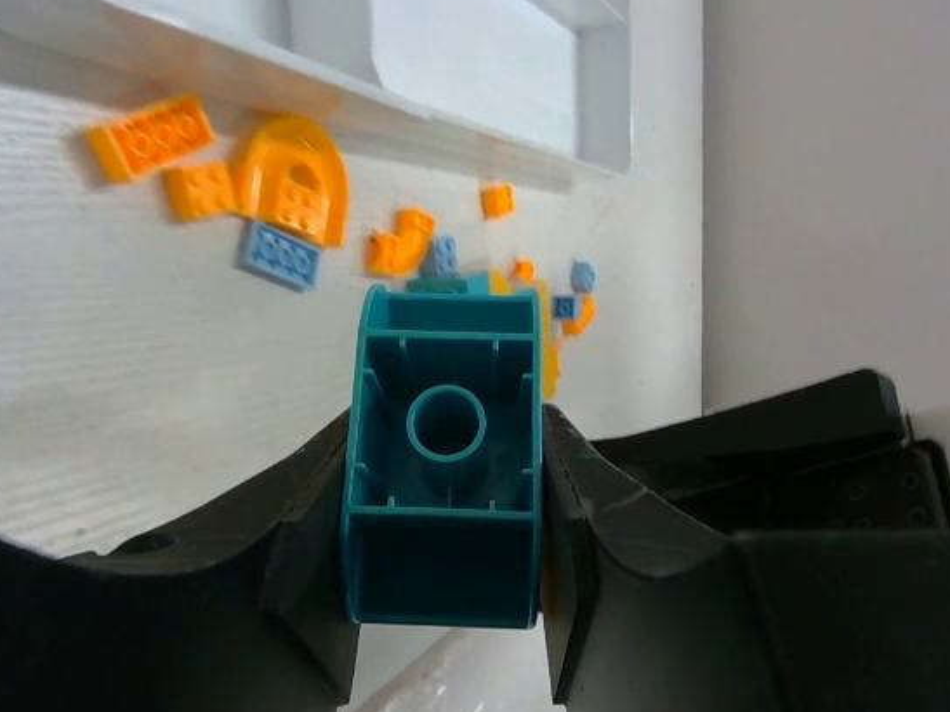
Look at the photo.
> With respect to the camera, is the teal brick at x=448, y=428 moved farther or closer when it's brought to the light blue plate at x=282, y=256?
farther
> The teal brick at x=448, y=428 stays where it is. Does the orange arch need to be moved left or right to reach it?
right
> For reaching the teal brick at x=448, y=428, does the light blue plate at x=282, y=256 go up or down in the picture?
down
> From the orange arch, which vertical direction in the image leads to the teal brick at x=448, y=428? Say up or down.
down
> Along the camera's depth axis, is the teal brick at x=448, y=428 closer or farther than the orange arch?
closer
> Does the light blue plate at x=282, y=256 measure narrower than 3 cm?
Yes
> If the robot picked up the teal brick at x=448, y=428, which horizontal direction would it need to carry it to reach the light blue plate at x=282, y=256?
left
